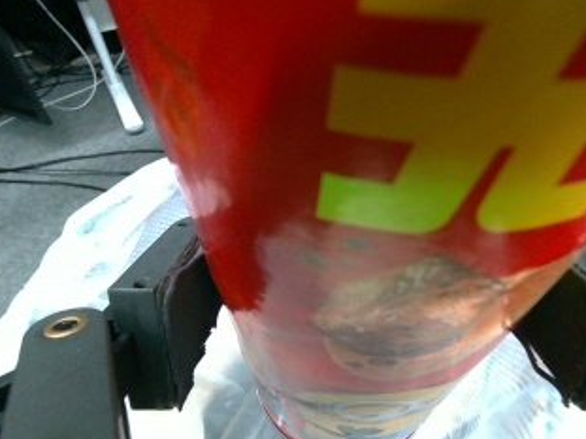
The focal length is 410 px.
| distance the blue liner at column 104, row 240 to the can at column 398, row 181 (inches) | 8.4 |
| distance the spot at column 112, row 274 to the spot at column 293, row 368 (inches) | 6.9 |
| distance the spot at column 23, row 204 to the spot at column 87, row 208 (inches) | 59.3 |
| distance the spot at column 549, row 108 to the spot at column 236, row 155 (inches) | 1.1 |
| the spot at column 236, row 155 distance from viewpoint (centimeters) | 4.2 |
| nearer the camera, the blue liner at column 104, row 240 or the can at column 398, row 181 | can |
